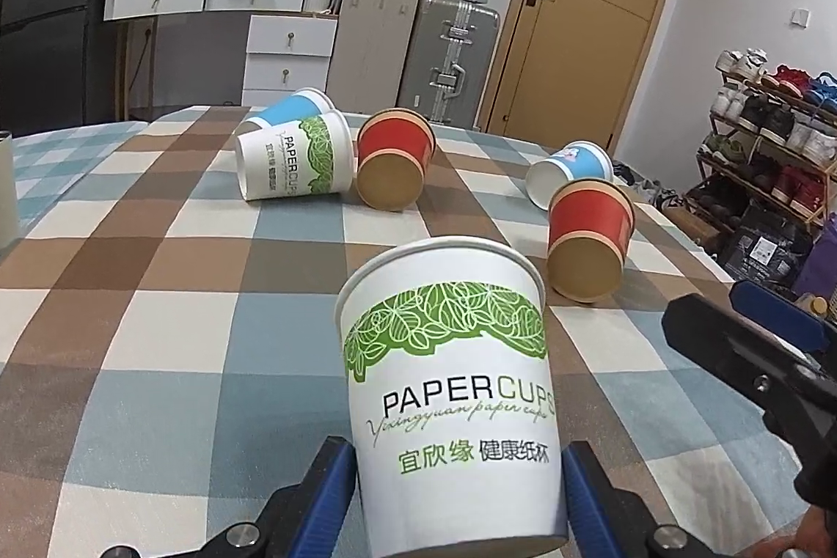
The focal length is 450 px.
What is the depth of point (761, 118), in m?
1.849
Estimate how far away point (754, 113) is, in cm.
187.3
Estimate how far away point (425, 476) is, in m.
0.108
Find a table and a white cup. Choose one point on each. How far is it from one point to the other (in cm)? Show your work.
Table: at (101, 325), depth ≈ 21.1 cm
White cup: at (454, 397), depth ≈ 11.5 cm
Gap across the image ≈ 21.8 cm
Depth gap = 21.1 - 11.5 = 9.6 cm
Total distance = sqrt(gap across the image^2 + depth gap^2) = sqrt(21.8^2 + 9.6^2) = 23.8 cm
